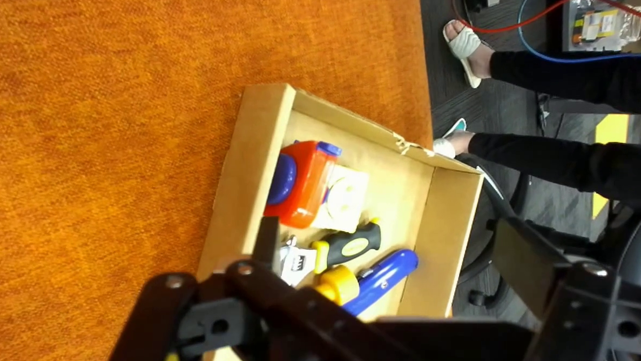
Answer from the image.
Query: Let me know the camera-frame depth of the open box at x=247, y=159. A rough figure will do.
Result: Around 25 cm.
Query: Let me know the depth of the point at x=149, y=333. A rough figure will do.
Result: Around 9 cm.
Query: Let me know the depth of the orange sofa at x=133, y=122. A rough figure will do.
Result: Around 23 cm.
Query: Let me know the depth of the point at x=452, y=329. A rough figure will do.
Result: Around 9 cm.
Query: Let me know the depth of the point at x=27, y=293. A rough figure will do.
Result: Around 21 cm.
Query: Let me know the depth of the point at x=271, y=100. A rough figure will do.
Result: Around 24 cm.
